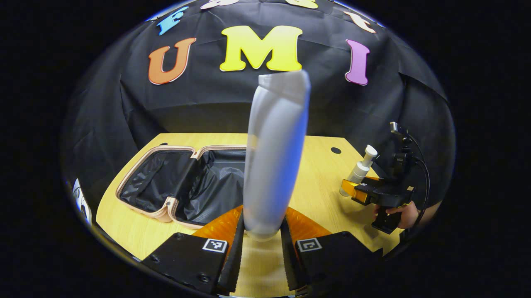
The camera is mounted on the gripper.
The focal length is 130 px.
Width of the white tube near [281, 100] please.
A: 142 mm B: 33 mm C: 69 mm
B
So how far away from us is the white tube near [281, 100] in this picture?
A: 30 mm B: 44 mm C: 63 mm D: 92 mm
C
